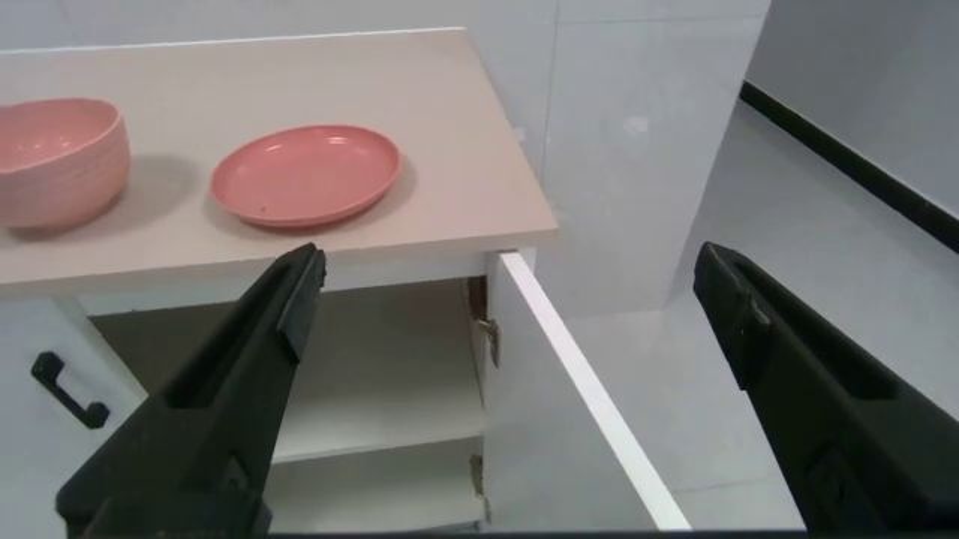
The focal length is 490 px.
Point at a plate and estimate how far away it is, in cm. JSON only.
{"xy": [307, 171], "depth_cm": 48.2}
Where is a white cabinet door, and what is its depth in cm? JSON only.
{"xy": [577, 404], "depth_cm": 32.9}
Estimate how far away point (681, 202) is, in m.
1.219
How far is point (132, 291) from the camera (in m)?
0.411
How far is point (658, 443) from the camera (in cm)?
107.2
